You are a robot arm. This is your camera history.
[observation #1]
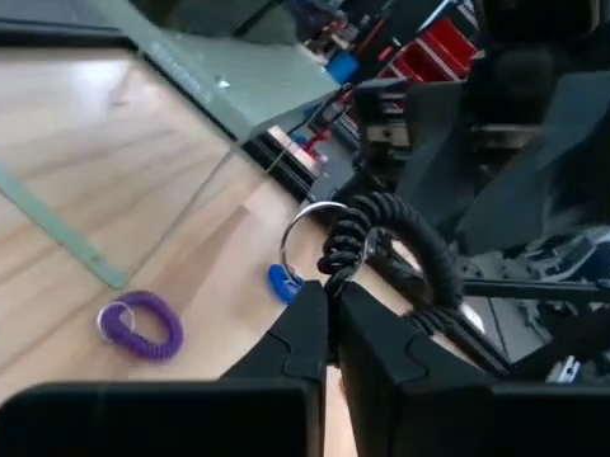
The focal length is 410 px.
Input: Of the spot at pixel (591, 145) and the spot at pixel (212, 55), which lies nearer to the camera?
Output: the spot at pixel (591, 145)
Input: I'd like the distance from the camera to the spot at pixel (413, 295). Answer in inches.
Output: 23.3 inches
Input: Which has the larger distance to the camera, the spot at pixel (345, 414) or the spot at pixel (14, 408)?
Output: the spot at pixel (345, 414)
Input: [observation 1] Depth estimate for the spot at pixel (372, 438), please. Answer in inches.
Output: 2.8 inches
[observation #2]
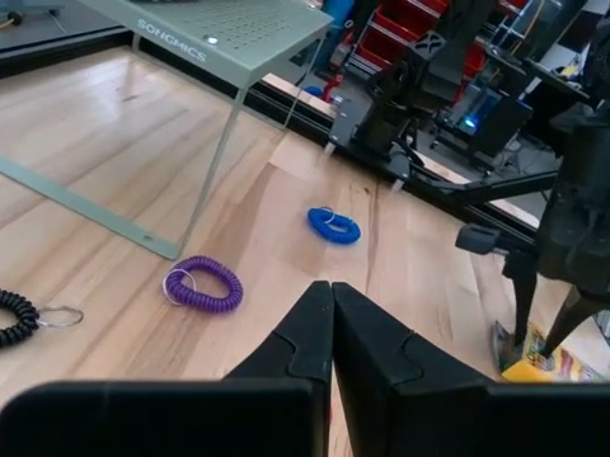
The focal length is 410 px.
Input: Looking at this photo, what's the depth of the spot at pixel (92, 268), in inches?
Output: 10.4 inches
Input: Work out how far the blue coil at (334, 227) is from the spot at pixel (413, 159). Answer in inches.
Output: 9.7 inches
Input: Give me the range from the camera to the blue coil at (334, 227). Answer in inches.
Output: 16.7 inches
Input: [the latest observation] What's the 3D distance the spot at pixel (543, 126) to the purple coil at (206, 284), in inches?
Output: 158.2 inches
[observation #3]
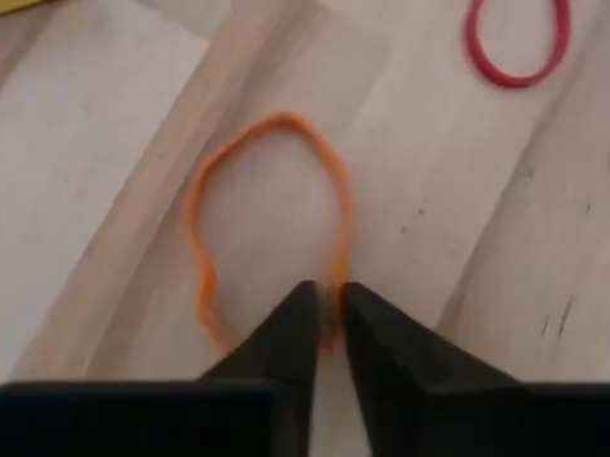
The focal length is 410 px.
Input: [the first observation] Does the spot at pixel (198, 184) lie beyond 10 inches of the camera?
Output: yes
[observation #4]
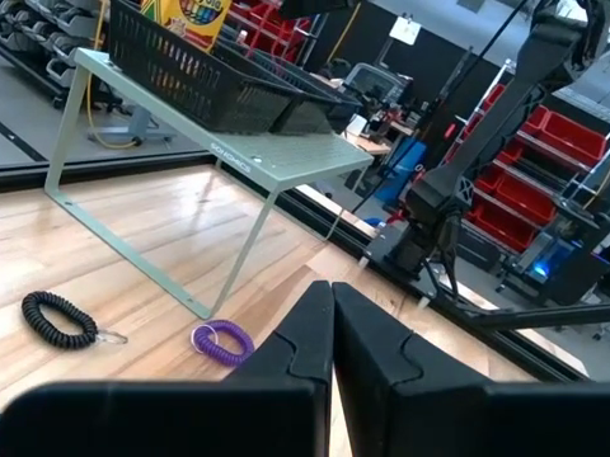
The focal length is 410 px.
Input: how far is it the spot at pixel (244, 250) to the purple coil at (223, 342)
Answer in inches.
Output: 3.4 inches
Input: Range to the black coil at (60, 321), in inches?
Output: 11.6 inches
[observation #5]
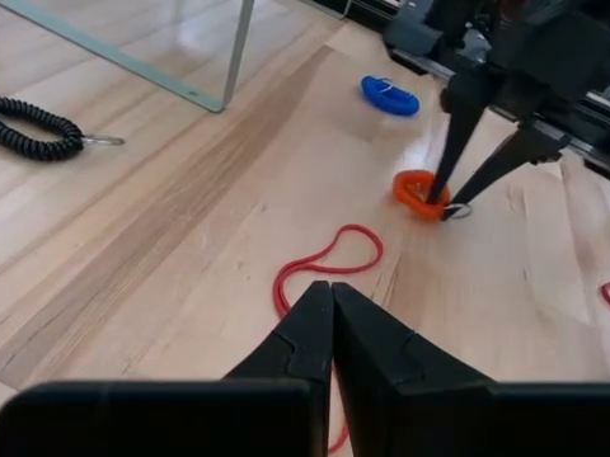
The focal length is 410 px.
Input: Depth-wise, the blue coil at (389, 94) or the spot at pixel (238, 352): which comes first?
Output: the spot at pixel (238, 352)
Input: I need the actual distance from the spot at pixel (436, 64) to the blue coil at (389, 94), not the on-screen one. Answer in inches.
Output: 4.9 inches
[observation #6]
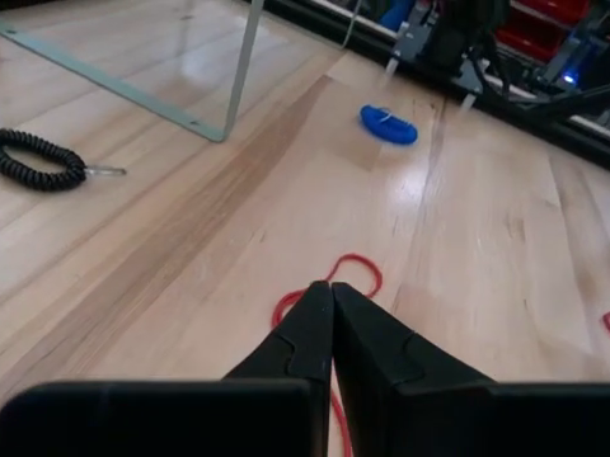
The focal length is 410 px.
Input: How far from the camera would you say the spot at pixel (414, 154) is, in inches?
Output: 15.3 inches
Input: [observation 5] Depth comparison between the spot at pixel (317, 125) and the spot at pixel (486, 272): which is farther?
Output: the spot at pixel (317, 125)
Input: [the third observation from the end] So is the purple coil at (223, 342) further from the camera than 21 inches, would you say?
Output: no
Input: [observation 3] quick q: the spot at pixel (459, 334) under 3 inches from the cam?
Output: no
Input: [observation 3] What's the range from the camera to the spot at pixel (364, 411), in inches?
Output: 3.4 inches
